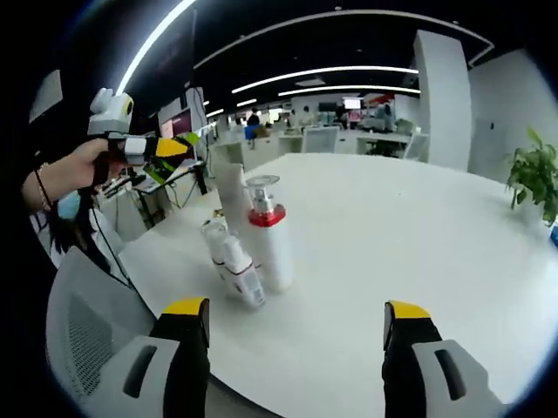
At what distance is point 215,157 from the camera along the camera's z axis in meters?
3.47

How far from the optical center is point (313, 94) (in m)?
4.61

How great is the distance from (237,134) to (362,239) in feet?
11.05

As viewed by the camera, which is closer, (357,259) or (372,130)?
(357,259)

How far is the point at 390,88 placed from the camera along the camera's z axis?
3.76 m

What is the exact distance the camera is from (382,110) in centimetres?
344.0

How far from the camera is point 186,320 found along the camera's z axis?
73 mm

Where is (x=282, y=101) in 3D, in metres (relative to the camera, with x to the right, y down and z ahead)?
(-0.261, -3.499, 4.752)

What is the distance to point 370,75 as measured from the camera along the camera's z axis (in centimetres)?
375.6

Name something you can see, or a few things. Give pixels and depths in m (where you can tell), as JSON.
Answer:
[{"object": "grey mesh chair", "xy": [88, 335]}, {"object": "tall white tube", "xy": [232, 188], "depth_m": 0.214}, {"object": "pump bottle", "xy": [267, 242], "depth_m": 0.214}]

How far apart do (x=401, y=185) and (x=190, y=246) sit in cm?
69.9

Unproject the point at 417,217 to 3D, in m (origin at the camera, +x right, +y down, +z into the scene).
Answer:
(0.323, -0.001, 0.391)

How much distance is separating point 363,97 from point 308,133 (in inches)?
162.61

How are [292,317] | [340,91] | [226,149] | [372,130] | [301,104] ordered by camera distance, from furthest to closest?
1. [301,104]
2. [340,91]
3. [226,149]
4. [372,130]
5. [292,317]

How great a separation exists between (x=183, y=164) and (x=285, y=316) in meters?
0.72

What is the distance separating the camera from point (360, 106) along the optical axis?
4.23 m

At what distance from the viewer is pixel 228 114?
4538mm

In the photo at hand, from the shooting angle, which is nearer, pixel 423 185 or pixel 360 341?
pixel 360 341
